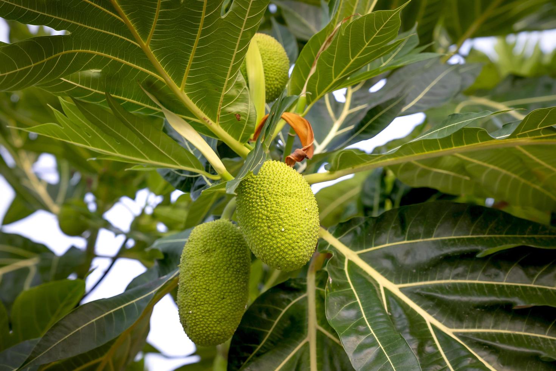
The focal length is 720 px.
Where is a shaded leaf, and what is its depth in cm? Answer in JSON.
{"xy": [43, 307], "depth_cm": 127.6}
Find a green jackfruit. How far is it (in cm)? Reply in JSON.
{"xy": [213, 282], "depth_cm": 94.9}
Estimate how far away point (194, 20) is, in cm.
89.1
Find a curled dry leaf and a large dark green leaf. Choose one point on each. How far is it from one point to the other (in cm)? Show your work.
Curled dry leaf: at (301, 133), depth ≈ 99.2 cm
Large dark green leaf: at (118, 136), depth ≈ 95.8 cm
Difference across the image ≈ 24.2 cm
Depth difference = 99.2 − 95.8 = 3.4 cm
Total distance = √(difference across the image² + depth difference²) = √(24.2² + 3.4²) = 24.4 cm
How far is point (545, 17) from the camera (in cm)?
168.3
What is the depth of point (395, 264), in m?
1.053
